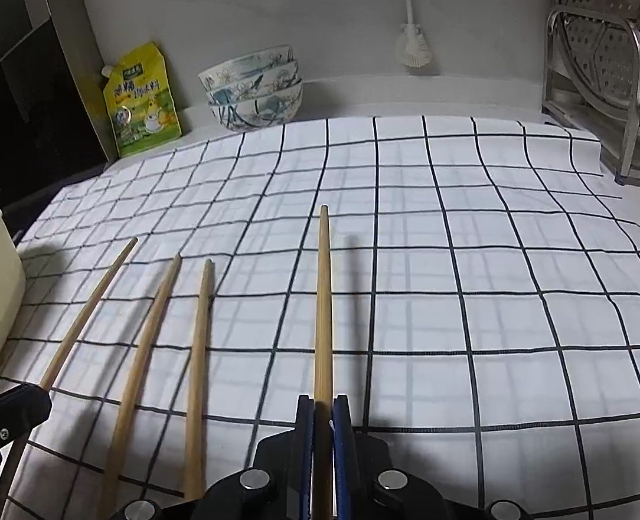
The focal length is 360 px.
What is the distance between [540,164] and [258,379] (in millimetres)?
300

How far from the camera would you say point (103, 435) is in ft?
0.484

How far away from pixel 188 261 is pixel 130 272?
0.054 metres

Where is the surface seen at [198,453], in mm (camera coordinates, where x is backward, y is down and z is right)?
(-135, 82, -54)

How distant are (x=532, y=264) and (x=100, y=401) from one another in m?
0.263

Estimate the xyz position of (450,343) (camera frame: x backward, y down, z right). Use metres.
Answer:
(-0.161, 0.038, 0.062)

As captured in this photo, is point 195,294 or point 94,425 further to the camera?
point 195,294

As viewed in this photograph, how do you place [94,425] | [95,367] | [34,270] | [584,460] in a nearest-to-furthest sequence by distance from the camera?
[584,460] < [94,425] < [95,367] < [34,270]

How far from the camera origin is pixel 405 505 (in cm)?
6.0

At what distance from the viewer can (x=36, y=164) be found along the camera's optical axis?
52.2cm

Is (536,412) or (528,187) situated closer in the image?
(536,412)

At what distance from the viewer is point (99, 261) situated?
28.1 centimetres

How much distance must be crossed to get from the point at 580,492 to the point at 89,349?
27.8cm

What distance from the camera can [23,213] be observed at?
525mm

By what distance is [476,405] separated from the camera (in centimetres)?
13.5

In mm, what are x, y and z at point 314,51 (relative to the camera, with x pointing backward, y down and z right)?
(-453, -299, -7)

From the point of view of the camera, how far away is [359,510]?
62 millimetres

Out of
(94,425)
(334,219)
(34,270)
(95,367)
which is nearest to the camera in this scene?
(94,425)

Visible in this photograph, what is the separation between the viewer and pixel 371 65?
45.6 centimetres

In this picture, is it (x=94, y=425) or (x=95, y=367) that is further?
(x=95, y=367)

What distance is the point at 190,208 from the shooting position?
313 millimetres

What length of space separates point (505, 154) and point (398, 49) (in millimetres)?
240

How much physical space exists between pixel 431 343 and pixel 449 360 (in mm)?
12
